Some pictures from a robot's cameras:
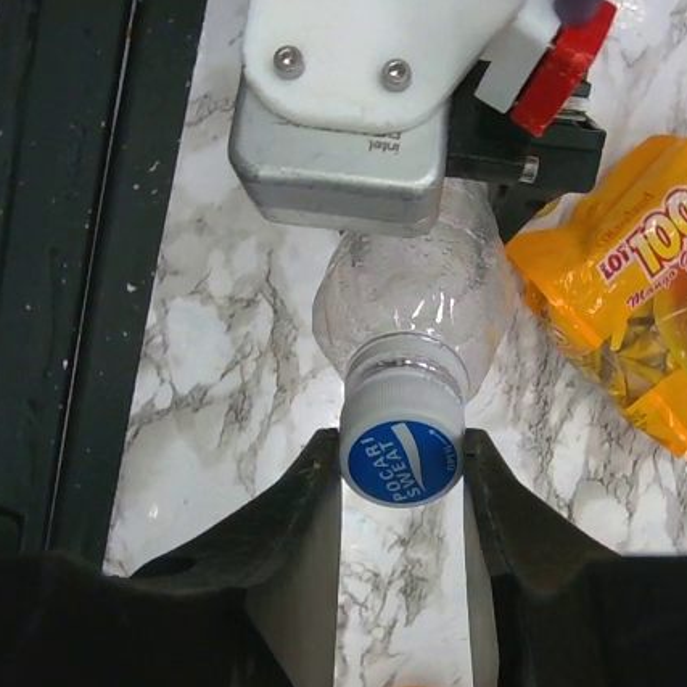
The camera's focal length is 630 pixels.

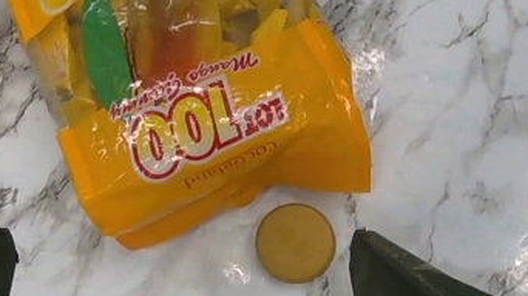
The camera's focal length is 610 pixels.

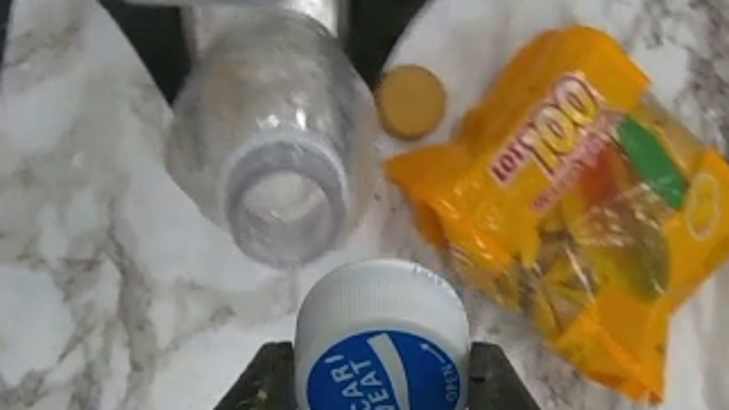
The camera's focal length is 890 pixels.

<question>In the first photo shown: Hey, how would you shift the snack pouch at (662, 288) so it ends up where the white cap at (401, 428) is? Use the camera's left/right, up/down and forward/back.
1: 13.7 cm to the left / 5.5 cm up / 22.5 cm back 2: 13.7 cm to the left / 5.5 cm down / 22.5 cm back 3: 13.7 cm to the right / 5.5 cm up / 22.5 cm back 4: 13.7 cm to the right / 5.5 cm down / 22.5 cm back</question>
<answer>2</answer>
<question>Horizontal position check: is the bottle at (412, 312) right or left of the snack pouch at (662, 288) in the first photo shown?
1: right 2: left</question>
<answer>2</answer>
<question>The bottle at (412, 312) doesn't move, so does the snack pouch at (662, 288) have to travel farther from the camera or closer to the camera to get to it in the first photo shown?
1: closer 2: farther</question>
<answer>1</answer>
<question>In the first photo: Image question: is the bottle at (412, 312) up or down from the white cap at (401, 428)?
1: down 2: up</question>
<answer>2</answer>
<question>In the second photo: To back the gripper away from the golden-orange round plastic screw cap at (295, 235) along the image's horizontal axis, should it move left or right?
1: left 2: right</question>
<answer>1</answer>
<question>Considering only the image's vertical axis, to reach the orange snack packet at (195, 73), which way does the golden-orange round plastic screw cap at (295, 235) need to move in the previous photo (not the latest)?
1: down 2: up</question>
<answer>2</answer>
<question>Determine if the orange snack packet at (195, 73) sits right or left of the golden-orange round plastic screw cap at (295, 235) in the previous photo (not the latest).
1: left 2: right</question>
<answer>1</answer>
